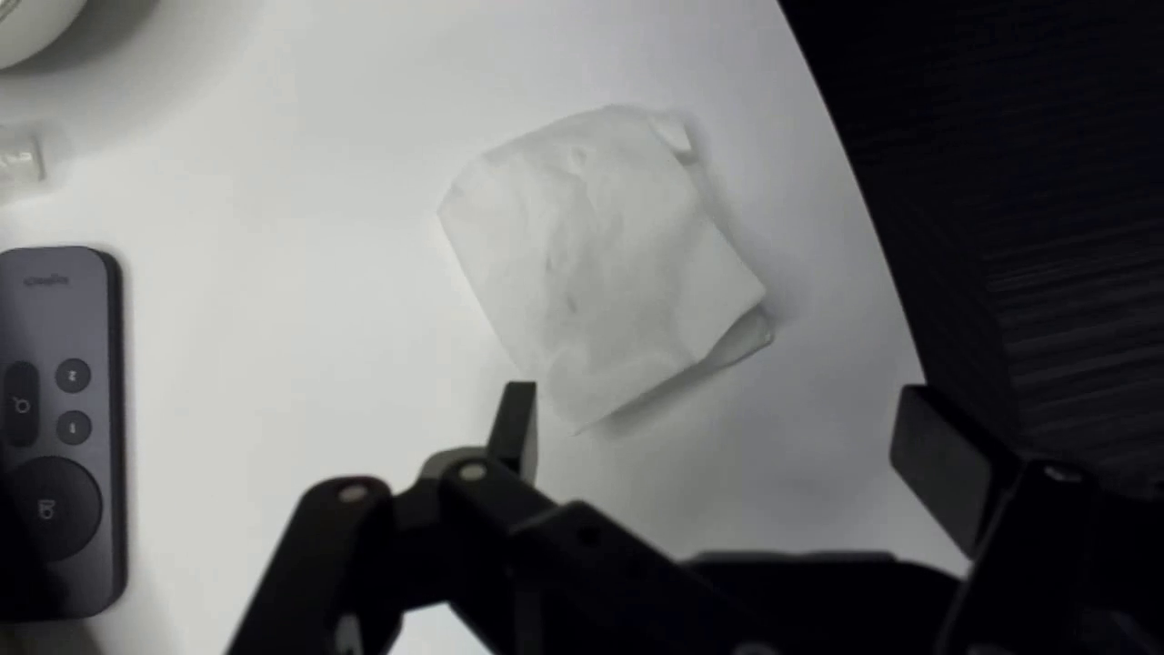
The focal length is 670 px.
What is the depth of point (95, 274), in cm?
25.5
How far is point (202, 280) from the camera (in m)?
0.264
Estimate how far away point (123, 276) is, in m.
0.263
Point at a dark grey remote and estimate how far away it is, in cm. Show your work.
Pixel: (62, 433)
Endpoints: (63, 247), (63, 618)
Apparent size = 618 - 247 = 371 px
Actual size ≈ 13.9 cm
Distance from the camera = focal length · actual size / apparent size = 670 · 13.9 / 371 = 25.1 cm
